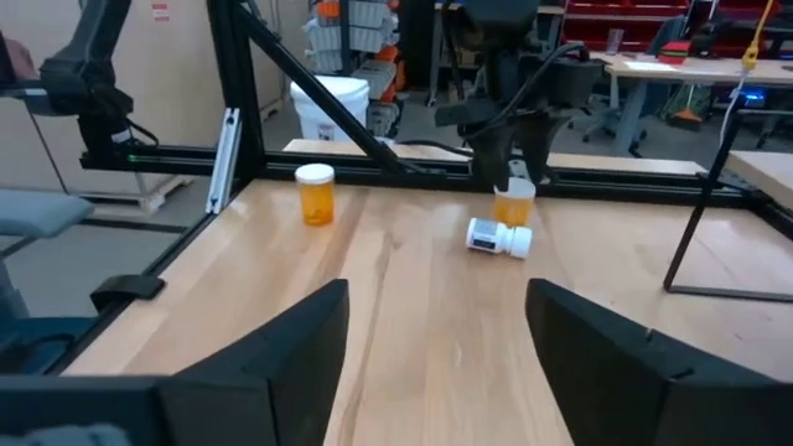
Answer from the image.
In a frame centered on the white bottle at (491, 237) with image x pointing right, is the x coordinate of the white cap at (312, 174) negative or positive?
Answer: Negative
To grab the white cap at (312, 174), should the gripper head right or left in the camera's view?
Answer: Left
